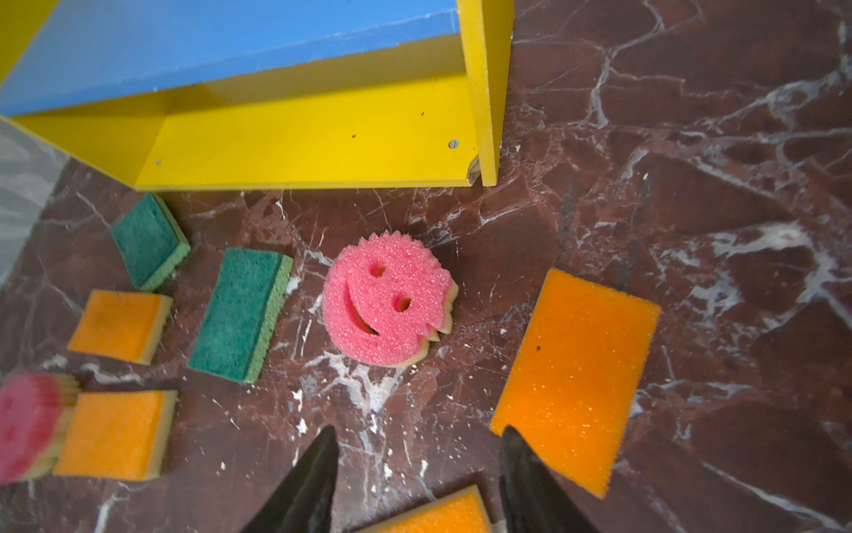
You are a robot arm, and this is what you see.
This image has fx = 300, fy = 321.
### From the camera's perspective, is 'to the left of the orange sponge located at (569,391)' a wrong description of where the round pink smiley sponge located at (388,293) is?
no

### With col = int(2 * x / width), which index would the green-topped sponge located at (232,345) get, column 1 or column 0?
column 0

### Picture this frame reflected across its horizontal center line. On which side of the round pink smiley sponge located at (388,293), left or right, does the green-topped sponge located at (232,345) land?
left

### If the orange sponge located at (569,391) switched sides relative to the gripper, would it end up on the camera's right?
no

